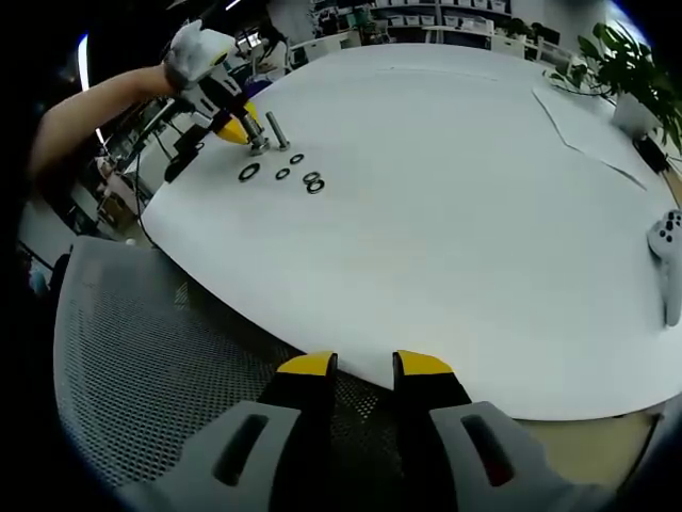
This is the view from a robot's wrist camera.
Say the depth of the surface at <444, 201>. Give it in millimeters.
around 174 mm
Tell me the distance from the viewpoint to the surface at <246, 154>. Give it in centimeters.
around 31.0 cm
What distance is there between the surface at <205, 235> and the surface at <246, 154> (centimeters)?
around 16.2 cm
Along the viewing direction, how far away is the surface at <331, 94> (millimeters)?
around 367 mm
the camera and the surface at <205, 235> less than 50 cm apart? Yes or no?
yes
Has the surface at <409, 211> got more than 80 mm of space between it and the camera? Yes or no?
yes
